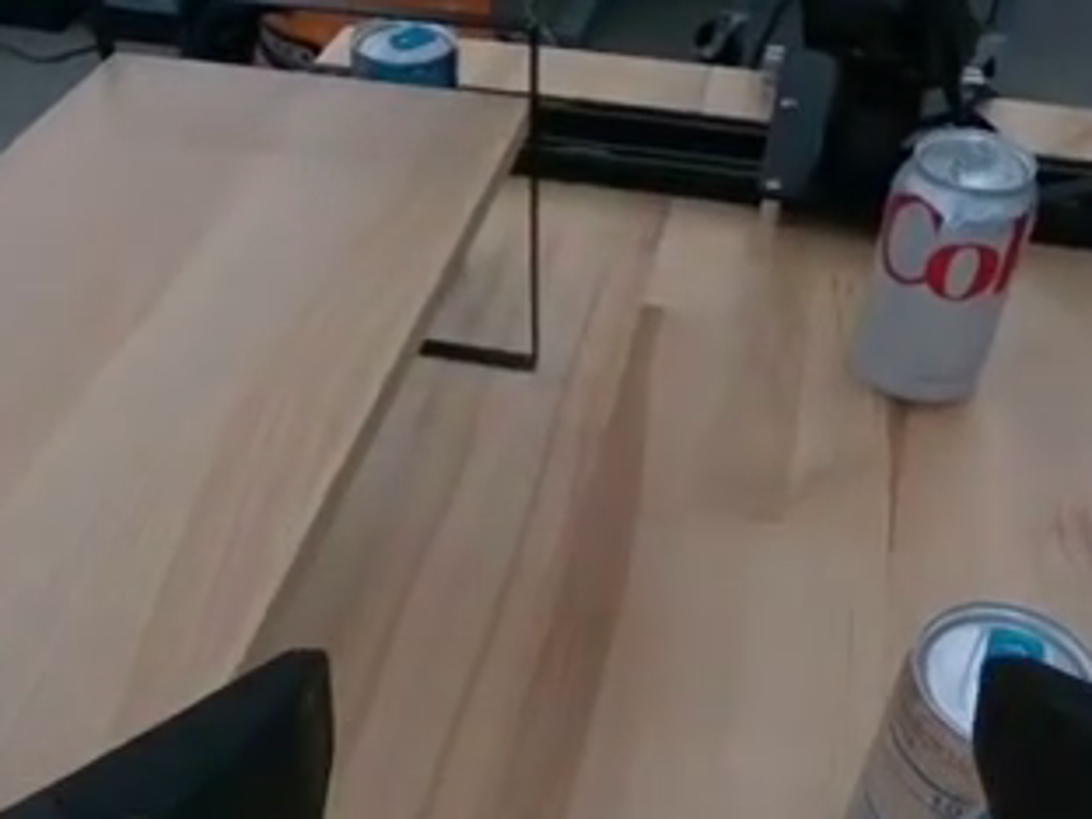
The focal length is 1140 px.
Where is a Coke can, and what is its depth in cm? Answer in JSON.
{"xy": [960, 208], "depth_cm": 49.5}
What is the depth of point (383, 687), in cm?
45.4
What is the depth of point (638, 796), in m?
0.423
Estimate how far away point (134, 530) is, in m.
0.311
